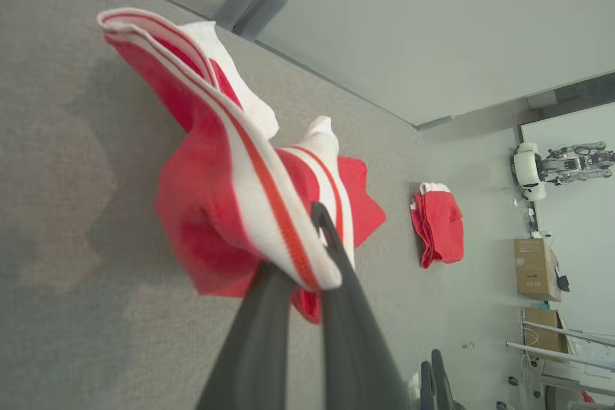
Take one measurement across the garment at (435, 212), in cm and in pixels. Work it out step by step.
Actual span ≈ 15.6 cm
Opposite edges: (429, 183), (446, 262)
Apparent span = √((446 - 429)² + (262 - 183)²) = 81 px
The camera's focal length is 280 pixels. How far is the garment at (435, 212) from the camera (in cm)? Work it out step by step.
Distance from the camera = focal length · actual span / apparent span = 280 · 15.6 / 81 = 53.9 cm
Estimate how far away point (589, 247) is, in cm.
263.9
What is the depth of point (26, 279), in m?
0.17
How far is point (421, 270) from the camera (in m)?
0.53
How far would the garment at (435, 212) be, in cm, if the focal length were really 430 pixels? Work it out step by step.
Distance from the camera = focal length · actual span / apparent span = 430 · 15.6 / 81 = 82.8 cm
